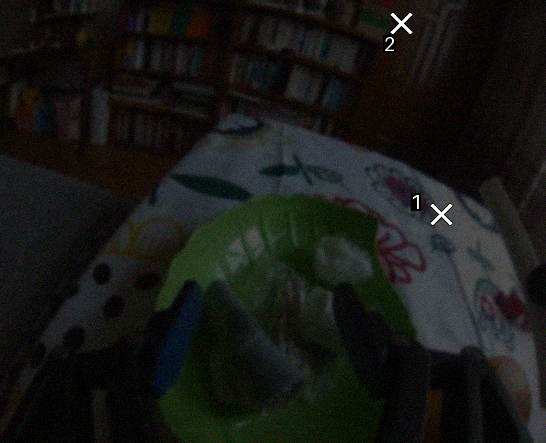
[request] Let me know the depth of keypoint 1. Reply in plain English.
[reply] From the viewpoint of this photo, keypoint 1 is 0.406 m away.
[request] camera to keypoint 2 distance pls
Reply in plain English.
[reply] Keypoint 2 appears at a camera distance of 1.191 m.
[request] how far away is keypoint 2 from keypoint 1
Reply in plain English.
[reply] As the crow flies, keypoint 1 to keypoint 2 is 1.542 m.
